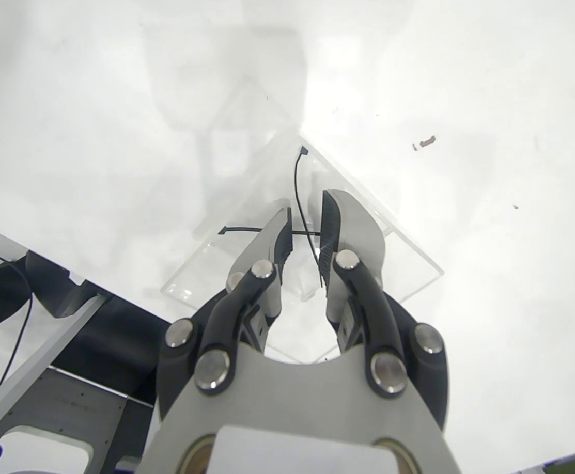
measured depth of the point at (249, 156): 12.0 cm
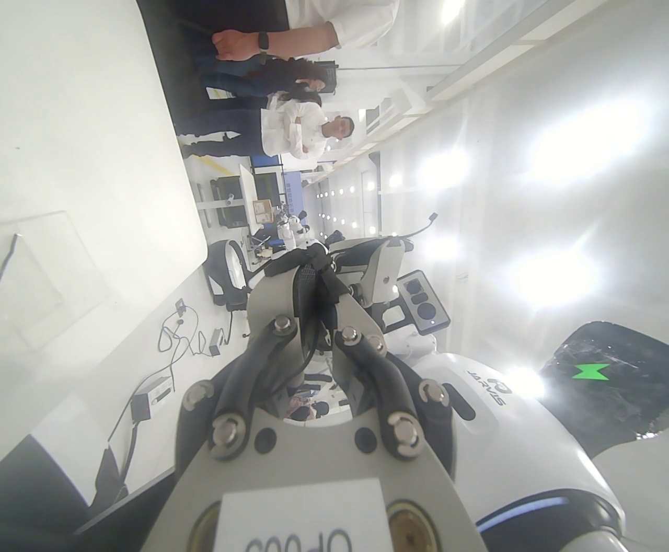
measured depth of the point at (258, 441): 6.3 cm
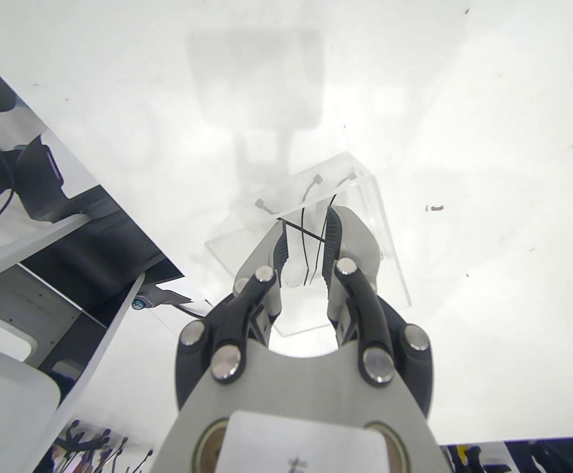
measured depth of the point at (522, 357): 22.9 cm
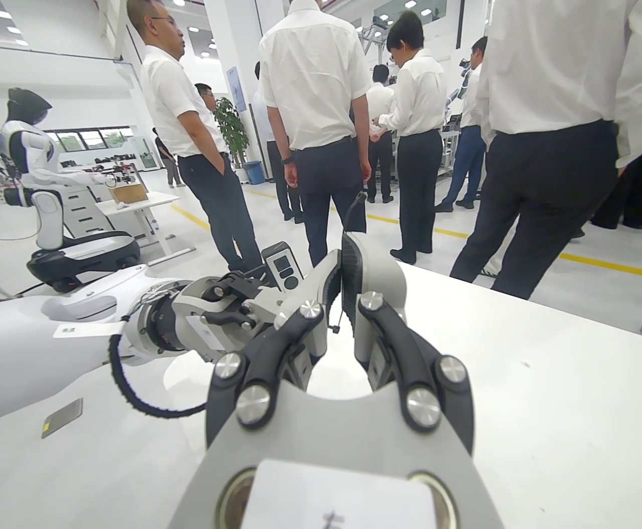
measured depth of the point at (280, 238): 268.1 cm
